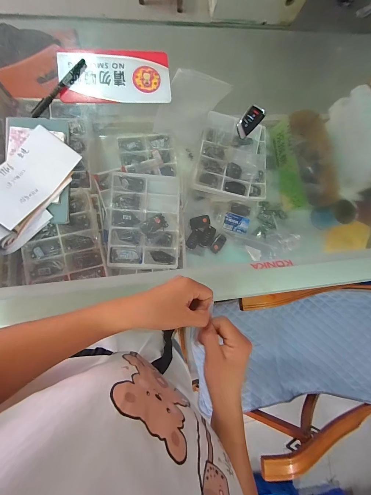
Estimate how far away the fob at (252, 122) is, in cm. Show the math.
Opposite edges: (262, 108), (239, 138)
Actual size ≈ 7.3 cm
Size in pixels = √((262 - 239)² + (138 - 108)²) = 38 px
Focal length ≈ 230 px
Distance = focal length × actual size / size in pixels = 230 × 7.3 / 38 = 44.2 cm
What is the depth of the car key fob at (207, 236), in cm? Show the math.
Opposite edges: (210, 225), (203, 247)
Actual size ≈ 7.4 cm
Size in pixels = √((210 - 203)² + (247 - 225)²) = 23 px
Distance = focal length × actual size / size in pixels = 230 × 7.4 / 23 = 74.0 cm
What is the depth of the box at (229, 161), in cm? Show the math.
Opposite edges: (230, 116), (230, 198)
Actual size ≈ 25.5 cm
Size in pixels = 198 - 116 = 82 px
Distance = focal length × actual size / size in pixels = 230 × 25.5 / 82 = 71.5 cm
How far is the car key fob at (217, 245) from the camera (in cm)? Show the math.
Opposite edges: (223, 235), (212, 252)
Actual size ≈ 6.8 cm
Size in pixels = √((223 - 212)² + (252 - 235)²) = 20 px
Distance = focal length × actual size / size in pixels = 230 × 6.8 / 20 = 78.2 cm
